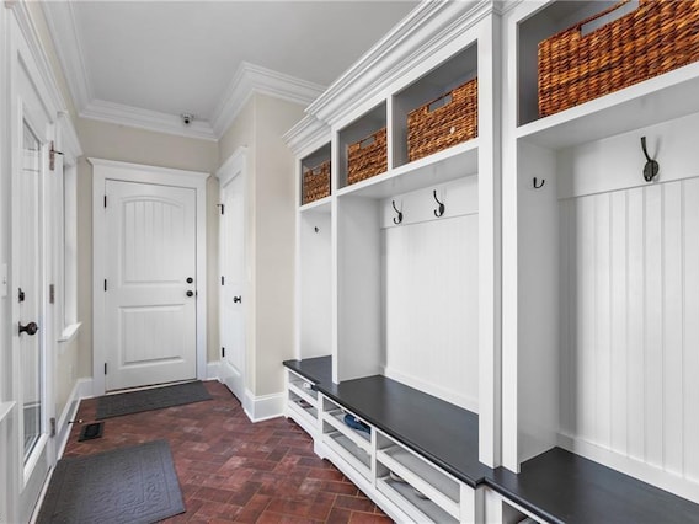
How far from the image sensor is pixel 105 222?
350cm

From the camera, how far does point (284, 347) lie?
3039mm

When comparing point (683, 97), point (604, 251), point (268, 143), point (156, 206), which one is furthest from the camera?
point (156, 206)

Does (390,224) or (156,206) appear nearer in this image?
(390,224)

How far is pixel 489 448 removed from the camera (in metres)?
1.41

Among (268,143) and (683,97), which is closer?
(683,97)

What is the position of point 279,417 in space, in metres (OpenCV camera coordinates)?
(-0.56, 1.24, 2.96)

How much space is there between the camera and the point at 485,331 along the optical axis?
1.45m

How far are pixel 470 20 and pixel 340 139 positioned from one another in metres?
1.06

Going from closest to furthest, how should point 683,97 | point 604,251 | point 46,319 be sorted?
1. point 683,97
2. point 604,251
3. point 46,319

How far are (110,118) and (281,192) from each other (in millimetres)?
1967

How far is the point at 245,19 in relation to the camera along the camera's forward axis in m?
2.33

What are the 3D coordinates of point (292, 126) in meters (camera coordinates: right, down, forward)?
(-0.49, -1.15, 3.14)

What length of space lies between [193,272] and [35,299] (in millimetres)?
1906

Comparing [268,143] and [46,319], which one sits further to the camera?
[268,143]

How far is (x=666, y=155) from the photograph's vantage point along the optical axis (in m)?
1.24

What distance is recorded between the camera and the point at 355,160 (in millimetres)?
2243

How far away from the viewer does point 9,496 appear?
140cm

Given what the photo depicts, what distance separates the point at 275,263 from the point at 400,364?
1.30 m

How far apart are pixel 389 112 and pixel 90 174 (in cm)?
305

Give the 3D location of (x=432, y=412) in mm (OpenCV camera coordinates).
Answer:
(415, 756, 1883)

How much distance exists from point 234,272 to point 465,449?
260 cm

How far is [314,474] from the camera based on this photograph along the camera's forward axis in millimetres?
2166
